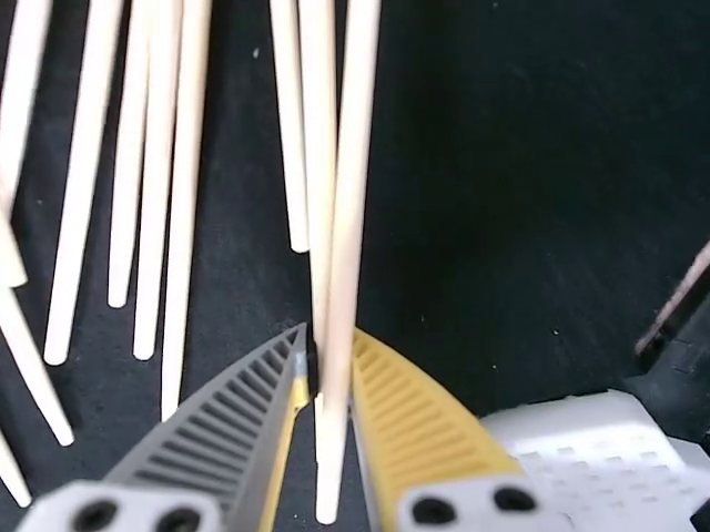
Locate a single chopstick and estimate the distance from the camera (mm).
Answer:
[345,200], 106 mm

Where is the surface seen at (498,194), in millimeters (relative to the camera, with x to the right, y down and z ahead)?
(42, -18, 137)

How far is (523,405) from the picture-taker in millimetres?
169

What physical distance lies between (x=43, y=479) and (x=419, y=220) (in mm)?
166

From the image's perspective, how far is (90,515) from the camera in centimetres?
7.0

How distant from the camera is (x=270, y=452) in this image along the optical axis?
0.305 ft

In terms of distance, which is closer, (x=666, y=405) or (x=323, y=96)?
(x=323, y=96)

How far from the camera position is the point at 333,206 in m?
0.11

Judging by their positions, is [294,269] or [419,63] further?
[294,269]

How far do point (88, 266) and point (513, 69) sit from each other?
4.97 inches

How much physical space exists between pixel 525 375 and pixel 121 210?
0.13m

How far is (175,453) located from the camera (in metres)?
0.08

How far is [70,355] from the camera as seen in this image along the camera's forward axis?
159 millimetres

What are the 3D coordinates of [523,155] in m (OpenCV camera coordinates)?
(0.047, -0.027, 0.132)

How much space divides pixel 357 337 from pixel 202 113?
67 mm

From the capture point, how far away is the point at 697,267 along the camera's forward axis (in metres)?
0.15

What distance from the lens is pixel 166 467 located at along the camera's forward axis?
3.18 inches

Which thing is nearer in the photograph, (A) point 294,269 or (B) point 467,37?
(B) point 467,37
